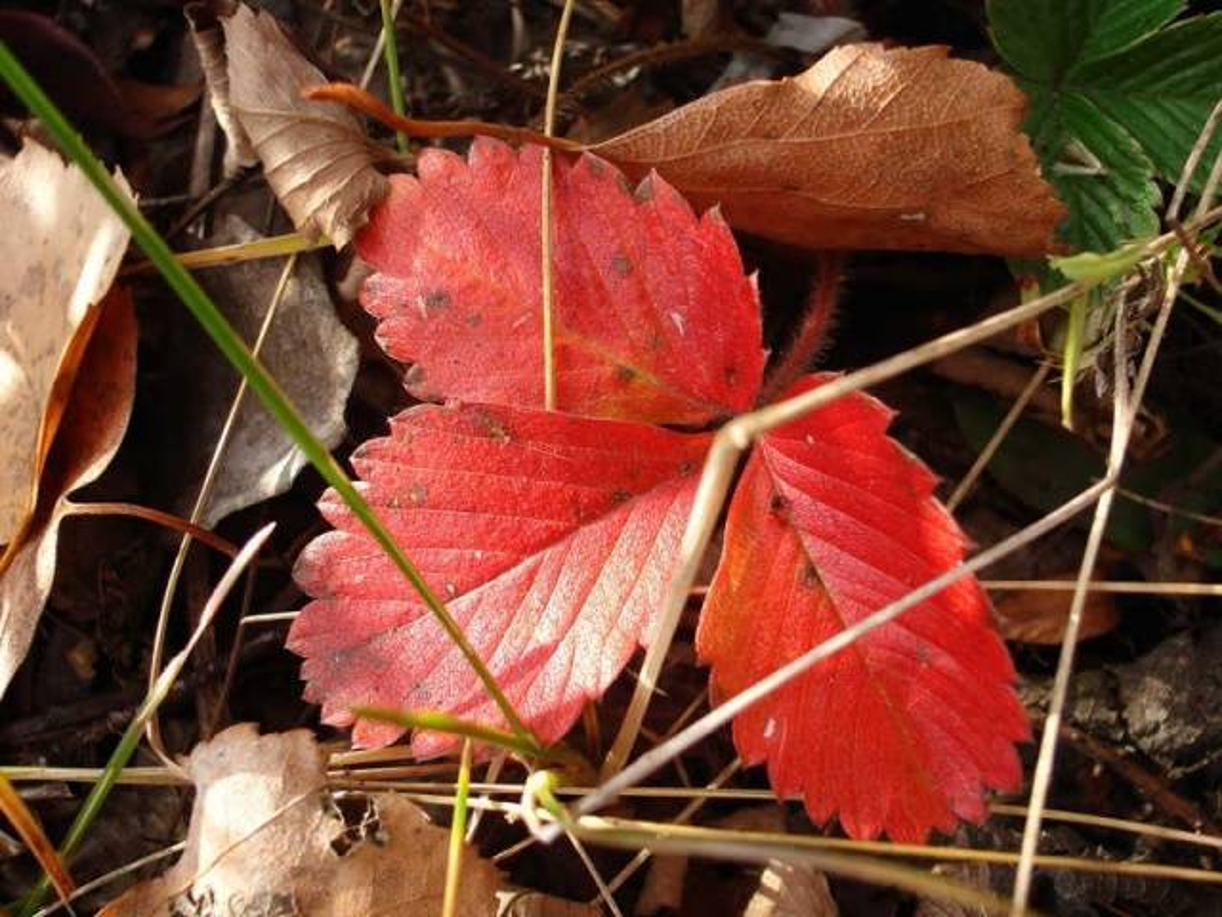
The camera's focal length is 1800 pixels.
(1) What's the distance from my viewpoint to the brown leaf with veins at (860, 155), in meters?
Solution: ~0.164 m
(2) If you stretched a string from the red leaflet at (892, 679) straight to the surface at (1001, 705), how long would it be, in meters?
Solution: ~0.009 m
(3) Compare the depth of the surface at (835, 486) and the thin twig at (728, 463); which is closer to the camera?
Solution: The thin twig at (728, 463)
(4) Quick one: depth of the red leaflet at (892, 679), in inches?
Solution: ~6.0 in
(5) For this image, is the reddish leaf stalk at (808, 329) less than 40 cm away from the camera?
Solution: Yes
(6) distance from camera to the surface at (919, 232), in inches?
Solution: ~6.6 in
